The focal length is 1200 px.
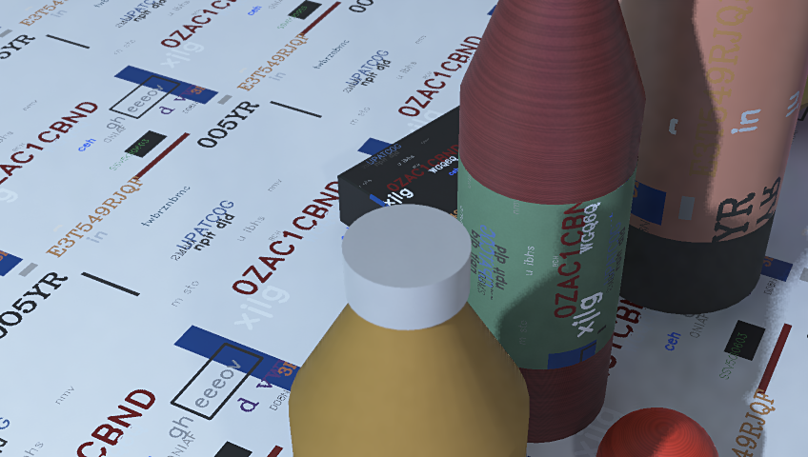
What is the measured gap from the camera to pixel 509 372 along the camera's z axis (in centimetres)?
30.3

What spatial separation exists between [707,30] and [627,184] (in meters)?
0.072

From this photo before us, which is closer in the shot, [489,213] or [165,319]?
[489,213]

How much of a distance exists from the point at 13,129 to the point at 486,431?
0.410 m

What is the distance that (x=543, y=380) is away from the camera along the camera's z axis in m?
0.433

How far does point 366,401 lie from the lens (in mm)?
285

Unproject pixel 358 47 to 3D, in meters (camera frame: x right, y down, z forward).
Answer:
(-0.026, -0.103, 0.679)

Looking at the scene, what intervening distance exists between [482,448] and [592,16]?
0.452 feet

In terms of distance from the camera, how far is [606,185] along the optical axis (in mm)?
383

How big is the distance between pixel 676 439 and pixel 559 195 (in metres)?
0.093

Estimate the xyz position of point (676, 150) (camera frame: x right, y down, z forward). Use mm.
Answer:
(104, -30, 457)

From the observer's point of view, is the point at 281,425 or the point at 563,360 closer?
the point at 563,360

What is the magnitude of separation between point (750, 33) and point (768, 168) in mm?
68

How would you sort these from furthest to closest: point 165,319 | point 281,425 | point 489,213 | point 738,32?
point 165,319 → point 281,425 → point 738,32 → point 489,213

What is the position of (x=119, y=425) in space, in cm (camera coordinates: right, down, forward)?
(-11.0, 7.6, 46.4)

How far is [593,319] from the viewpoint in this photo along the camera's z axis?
42.1 cm

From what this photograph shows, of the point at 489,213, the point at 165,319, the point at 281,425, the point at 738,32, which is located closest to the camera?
the point at 489,213

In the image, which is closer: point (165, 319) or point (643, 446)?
point (643, 446)

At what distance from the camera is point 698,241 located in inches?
18.97

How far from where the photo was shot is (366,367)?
0.930 feet

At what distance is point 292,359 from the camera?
0.490m

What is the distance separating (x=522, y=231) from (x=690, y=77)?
0.320 feet

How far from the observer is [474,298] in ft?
1.390
